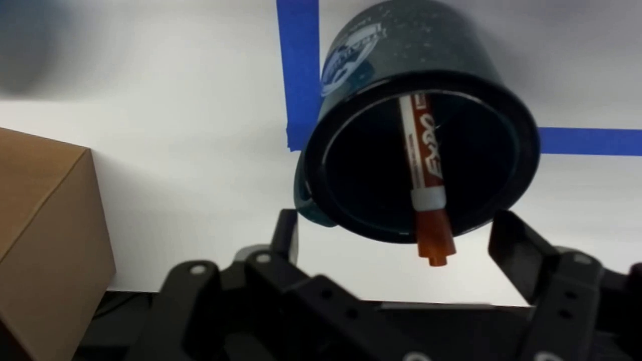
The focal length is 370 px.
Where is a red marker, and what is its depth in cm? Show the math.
Pixel: (433, 232)
Endpoints: (412, 182), (442, 177)
Apparent size = √((442 − 412)² + (182 − 177)²) = 30 px
Physical size ≈ 1.5 cm
Depth = focal length × physical size ÷ apparent size = 370 × 1.5 ÷ 30 = 18.5 cm
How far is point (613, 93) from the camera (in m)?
0.236
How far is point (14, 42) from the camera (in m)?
0.231
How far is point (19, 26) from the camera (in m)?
0.223
